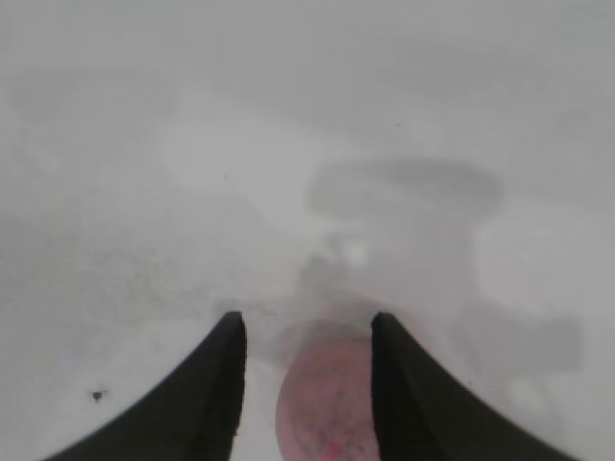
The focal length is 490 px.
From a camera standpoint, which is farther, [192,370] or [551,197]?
[551,197]

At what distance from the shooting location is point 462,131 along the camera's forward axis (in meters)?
0.243

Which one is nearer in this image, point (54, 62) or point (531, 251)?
point (531, 251)

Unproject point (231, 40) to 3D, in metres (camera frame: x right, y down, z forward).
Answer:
(-0.043, -0.098, 0.270)

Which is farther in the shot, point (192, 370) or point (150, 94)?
point (150, 94)

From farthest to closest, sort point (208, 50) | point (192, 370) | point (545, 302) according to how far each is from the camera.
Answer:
1. point (208, 50)
2. point (545, 302)
3. point (192, 370)

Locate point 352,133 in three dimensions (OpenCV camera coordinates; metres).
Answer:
(0.021, -0.045, 0.254)

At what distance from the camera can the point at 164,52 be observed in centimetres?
27.8

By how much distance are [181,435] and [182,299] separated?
0.666ft

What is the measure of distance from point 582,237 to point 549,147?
0.045 metres

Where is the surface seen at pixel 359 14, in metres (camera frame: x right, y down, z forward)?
(0.025, -0.107, 0.257)

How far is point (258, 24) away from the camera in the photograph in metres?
0.268

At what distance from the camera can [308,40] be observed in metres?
0.262

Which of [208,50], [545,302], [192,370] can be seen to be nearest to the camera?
[192,370]

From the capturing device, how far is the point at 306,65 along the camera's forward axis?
10.27 inches

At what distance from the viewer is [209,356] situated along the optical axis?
9.5 cm

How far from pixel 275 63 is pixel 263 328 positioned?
0.462 feet

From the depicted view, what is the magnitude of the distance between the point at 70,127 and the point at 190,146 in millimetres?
75

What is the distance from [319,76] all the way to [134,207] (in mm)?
125

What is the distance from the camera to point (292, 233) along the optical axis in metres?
0.256

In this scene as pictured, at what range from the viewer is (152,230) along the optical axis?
0.272 m

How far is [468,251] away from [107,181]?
19.8 centimetres

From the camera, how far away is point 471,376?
0.234 m
